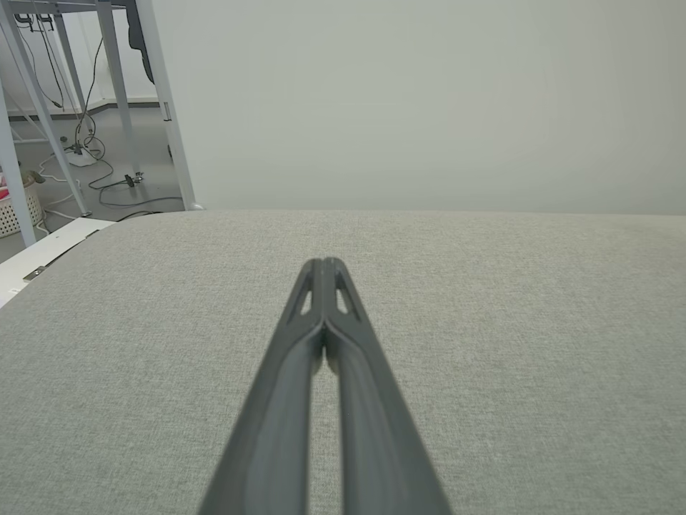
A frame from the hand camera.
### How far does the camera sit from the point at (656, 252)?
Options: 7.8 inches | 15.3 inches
15.3 inches

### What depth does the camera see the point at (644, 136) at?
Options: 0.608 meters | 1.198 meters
0.608 meters

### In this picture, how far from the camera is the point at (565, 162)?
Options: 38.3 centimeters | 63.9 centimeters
63.9 centimeters

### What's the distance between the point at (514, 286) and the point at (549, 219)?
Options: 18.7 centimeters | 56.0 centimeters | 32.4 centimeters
18.7 centimeters

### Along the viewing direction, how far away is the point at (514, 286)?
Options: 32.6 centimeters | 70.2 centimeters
32.6 centimeters

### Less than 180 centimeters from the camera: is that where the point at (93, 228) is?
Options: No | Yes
Yes

